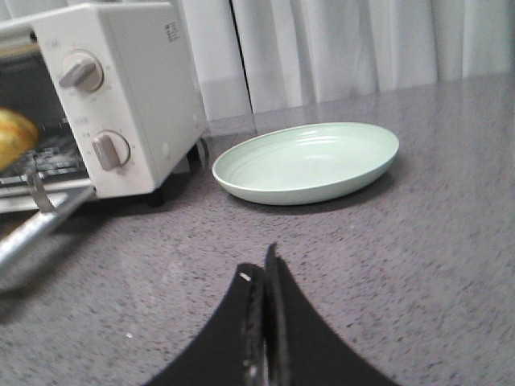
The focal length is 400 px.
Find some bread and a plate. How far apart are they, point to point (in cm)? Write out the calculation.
Bread: at (18, 132), depth ≈ 40.7 cm
Plate: at (308, 164), depth ≈ 45.2 cm
Gap across the image ≈ 30.3 cm
Depth gap = 45.2 − 40.7 = 4.5 cm
Total distance = √(gap across the image² + depth gap²) = √(30.3² + 4.5²) = 30.6 cm
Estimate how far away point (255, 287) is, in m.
0.095
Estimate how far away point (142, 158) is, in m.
0.382
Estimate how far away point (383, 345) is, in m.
0.210
